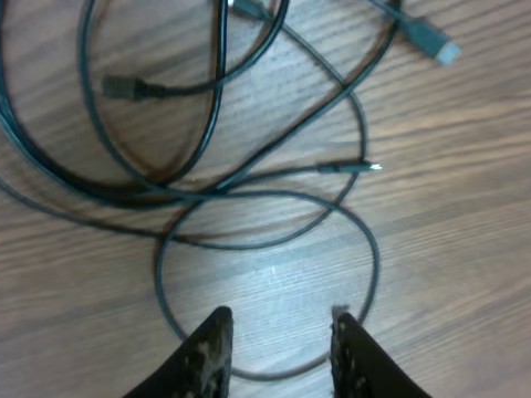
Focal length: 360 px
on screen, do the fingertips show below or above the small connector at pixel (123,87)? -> Below
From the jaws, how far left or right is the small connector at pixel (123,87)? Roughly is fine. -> Left 9 centimetres
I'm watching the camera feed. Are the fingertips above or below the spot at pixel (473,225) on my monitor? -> Below
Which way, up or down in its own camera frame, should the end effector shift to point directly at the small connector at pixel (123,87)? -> Up
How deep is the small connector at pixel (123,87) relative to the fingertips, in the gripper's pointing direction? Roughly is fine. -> 14 centimetres
